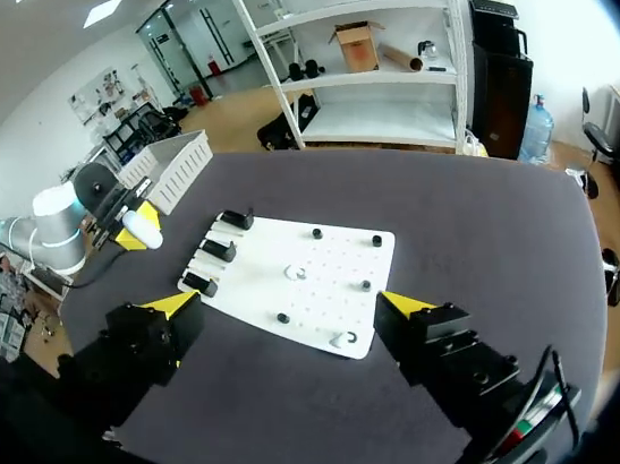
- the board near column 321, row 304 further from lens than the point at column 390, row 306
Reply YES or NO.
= YES
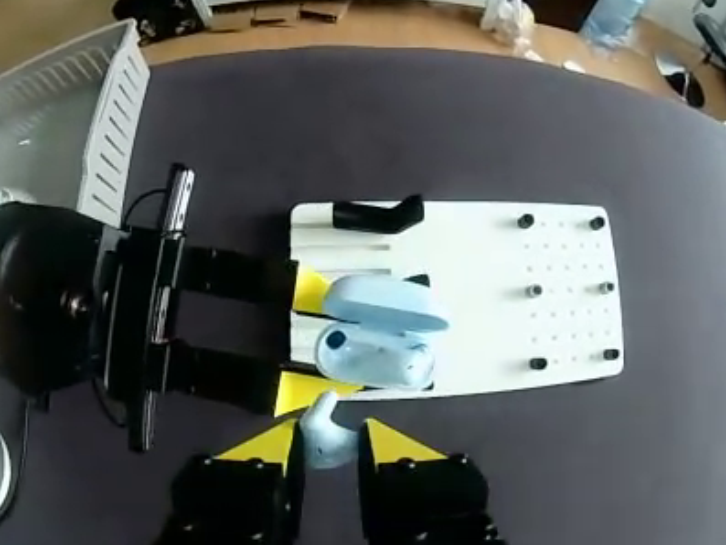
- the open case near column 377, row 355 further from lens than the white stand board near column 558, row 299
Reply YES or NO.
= NO
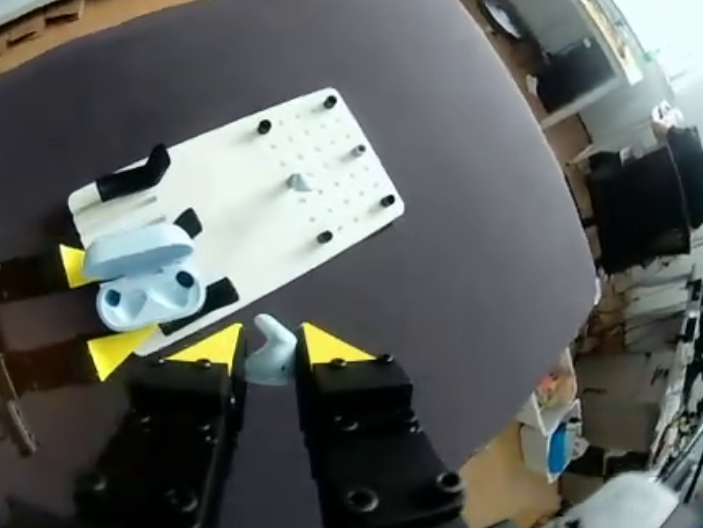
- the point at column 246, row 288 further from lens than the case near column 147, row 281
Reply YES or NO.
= YES
